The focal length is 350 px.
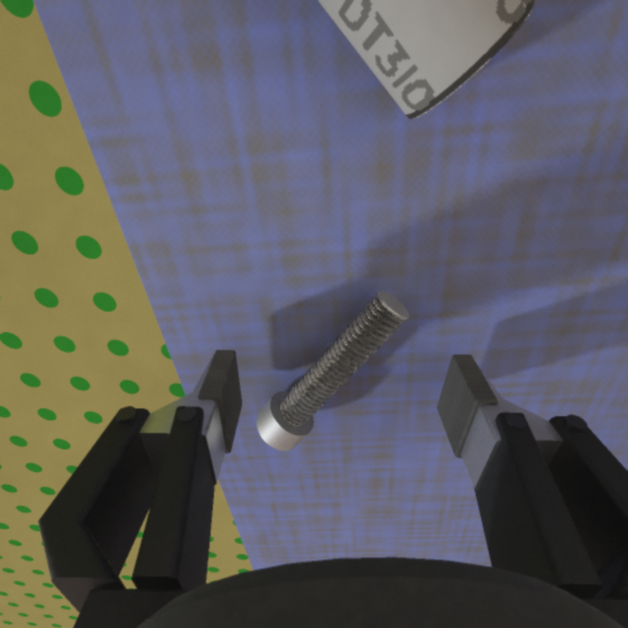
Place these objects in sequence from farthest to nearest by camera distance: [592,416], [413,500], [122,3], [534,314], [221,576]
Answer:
[221,576]
[413,500]
[592,416]
[534,314]
[122,3]

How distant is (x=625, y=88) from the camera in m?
0.080

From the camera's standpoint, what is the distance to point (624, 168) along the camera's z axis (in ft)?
0.293

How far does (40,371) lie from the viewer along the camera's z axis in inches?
5.21

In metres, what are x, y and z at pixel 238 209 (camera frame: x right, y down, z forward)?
(-0.021, -0.029, 0.098)

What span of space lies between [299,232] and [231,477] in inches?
4.86

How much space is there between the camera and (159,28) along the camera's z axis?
7.7 cm

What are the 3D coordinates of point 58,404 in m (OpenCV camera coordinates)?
(-0.103, 0.036, 0.142)

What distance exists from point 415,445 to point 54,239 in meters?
0.150

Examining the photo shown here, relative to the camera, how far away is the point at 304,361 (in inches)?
4.96

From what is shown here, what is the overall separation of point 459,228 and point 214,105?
7.1 cm

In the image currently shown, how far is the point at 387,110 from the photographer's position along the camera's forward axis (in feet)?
0.276

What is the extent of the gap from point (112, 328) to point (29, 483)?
11.8 cm

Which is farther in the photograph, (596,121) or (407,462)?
(407,462)

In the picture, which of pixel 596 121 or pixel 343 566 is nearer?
pixel 343 566

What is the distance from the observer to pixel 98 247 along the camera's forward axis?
0.105 metres

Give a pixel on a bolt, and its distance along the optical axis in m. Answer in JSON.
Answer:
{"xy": [329, 372], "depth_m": 0.111}

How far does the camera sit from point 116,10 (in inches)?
2.97
